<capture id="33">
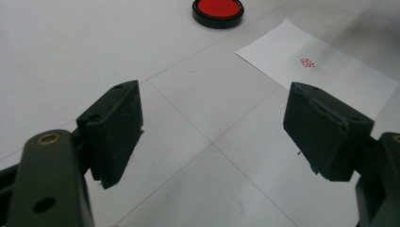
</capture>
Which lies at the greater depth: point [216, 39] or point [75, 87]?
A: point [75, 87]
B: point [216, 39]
B
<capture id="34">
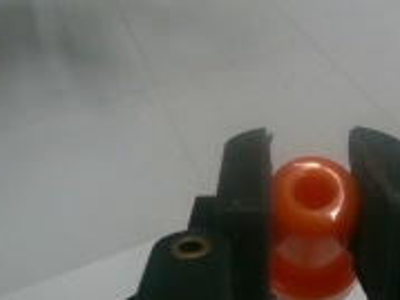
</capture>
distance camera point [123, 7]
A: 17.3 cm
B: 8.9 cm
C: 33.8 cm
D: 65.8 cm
C
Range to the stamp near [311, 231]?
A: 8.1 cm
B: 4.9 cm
A
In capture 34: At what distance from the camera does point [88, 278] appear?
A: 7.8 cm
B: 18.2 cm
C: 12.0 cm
B
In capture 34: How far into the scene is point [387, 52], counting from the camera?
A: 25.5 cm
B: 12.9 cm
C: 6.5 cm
A
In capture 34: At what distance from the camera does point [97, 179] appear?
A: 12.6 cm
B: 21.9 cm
B
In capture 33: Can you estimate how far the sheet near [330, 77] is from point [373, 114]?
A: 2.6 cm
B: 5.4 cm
B
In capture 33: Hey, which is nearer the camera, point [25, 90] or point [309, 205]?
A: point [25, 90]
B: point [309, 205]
B
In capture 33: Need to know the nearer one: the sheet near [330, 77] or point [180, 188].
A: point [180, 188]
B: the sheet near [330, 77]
A
